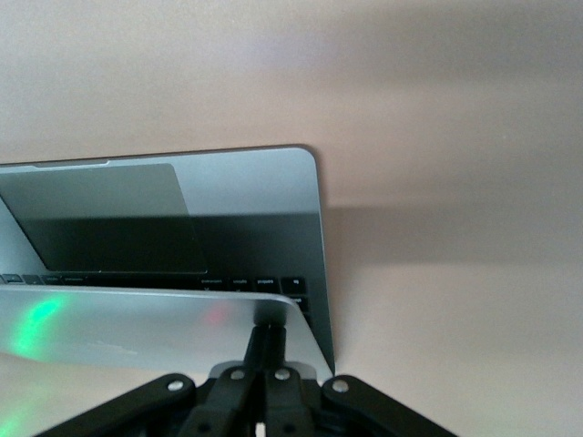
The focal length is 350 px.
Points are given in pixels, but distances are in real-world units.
Distance (the spot at pixel (277,332), the spot at pixel (143,16)):
0.167 m
viewer distance to the spot at pixel (388,124):
0.187 m
the spot at pixel (301,125) distance from lens:
0.193 m
larger camera distance the spot at pixel (143,16) or the spot at pixel (484,318):
The spot at pixel (484,318)
sensor-to-spot at pixel (213,188) distance:
0.214 m
the spot at pixel (277,332) distance from viewpoint:
0.152 m
the spot at pixel (445,212) camera range:
0.210 m
measured distance the spot at pixel (484,318) to the spot at pixel (388,124):
0.162 m
